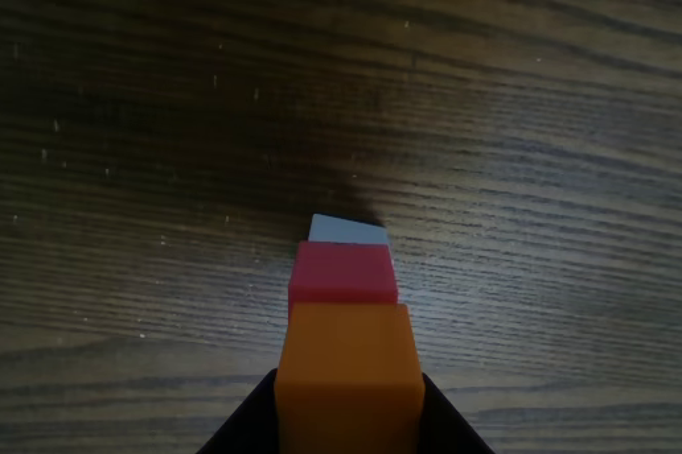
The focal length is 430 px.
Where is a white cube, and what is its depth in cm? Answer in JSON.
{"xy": [348, 232], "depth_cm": 14.5}
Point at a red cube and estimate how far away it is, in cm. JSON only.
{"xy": [341, 276], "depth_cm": 11.2}
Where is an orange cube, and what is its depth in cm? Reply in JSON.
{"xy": [348, 370], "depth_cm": 8.1}
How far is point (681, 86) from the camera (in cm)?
13.3
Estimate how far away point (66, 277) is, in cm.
15.5
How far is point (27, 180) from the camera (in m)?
0.142
